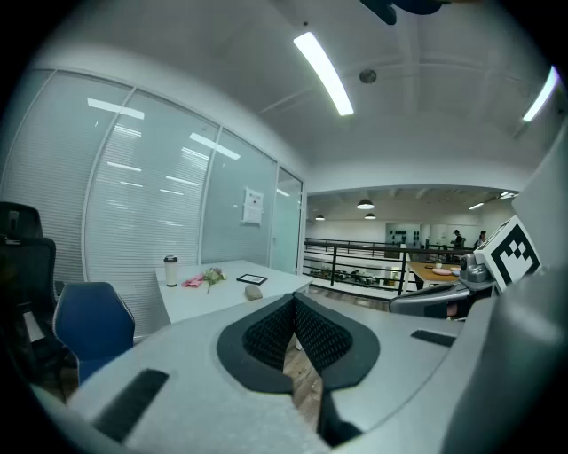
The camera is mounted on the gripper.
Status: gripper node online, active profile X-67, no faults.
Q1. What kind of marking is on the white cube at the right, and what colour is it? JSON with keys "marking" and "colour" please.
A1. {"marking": "square fiducial-style pattern", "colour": "black"}

Q2. Does the spot at (254, 292) or the spot at pixel (295, 161) sit farther from the camera?
A2. the spot at pixel (295, 161)

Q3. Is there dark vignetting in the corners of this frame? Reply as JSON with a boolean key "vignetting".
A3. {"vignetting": true}

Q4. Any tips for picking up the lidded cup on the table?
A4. Grip it gently around the sides and keep it upright in case there's liquid inside.

Q5. What's the range from the camera to the spot at pixel (240, 128)? Roughly is fine.
A5. 5 ft

Q6. Give me the depth of the spot at pixel (201, 242). Roughly is fine.
A6. 4 ft

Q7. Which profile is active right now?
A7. The active profile is X-67.

